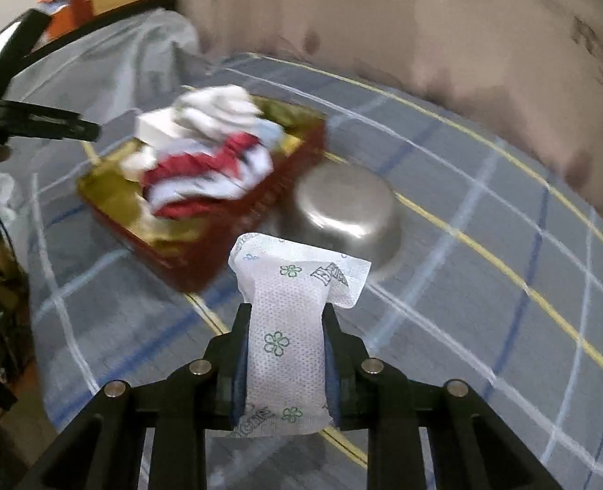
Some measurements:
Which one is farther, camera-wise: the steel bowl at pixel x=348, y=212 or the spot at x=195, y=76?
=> The spot at x=195, y=76.
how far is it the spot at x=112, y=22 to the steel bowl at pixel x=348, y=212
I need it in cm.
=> Approx. 91.0 centimeters.
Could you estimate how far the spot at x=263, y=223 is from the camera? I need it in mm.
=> Approx. 257 millimeters.
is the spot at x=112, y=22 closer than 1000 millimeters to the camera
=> Yes.
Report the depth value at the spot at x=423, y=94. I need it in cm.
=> Approx. 42.6 centimeters.
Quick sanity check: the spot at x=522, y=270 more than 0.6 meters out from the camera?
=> No.
